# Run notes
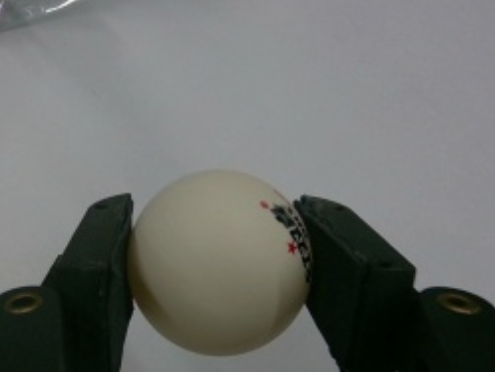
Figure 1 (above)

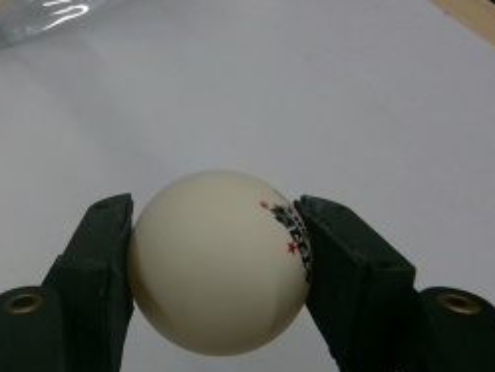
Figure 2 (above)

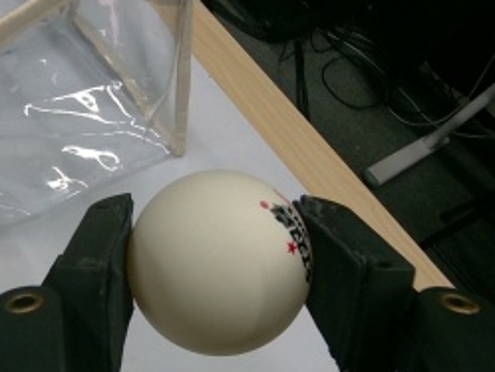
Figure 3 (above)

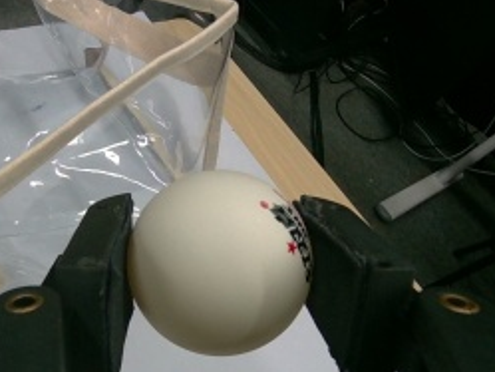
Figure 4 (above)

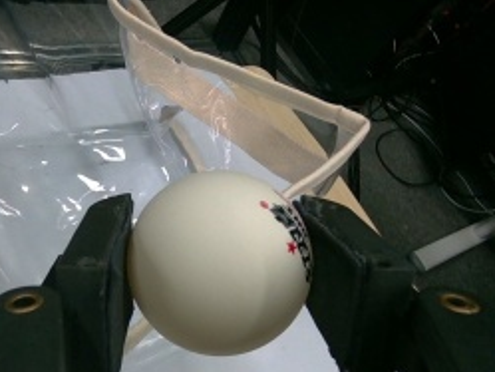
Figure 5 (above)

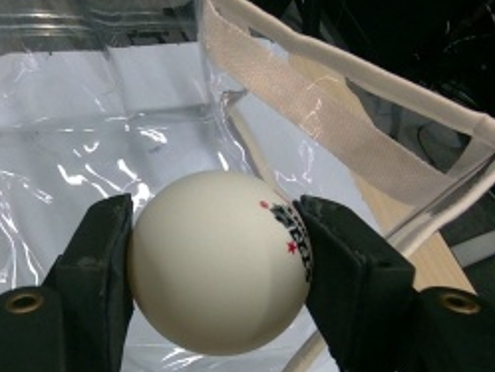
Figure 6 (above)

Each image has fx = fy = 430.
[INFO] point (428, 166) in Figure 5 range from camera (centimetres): 174.1
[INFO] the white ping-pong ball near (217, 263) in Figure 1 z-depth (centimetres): 7.3
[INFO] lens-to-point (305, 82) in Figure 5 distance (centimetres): 165.7
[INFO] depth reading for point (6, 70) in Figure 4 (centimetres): 39.4
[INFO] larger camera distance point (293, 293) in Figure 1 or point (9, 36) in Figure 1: point (9, 36) in Figure 1
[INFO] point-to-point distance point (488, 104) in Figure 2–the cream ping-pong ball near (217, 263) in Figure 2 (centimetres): 30.6
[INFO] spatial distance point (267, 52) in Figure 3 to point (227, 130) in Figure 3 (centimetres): 127.0
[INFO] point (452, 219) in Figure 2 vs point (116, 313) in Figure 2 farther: point (452, 219) in Figure 2
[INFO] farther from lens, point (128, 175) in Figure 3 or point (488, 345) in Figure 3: point (128, 175) in Figure 3
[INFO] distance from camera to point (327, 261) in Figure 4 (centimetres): 8.5
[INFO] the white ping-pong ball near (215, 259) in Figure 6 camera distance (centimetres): 7.7
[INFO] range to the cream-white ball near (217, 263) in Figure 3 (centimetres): 7.6
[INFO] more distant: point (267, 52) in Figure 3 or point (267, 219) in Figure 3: point (267, 52) in Figure 3
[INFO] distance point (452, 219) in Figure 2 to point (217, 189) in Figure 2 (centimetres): 21.4
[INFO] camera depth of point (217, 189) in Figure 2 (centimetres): 8.3
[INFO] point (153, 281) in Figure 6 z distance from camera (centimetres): 8.0
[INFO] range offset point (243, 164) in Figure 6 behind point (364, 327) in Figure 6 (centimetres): 31.1
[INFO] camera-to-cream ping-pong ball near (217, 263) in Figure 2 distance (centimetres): 7.4
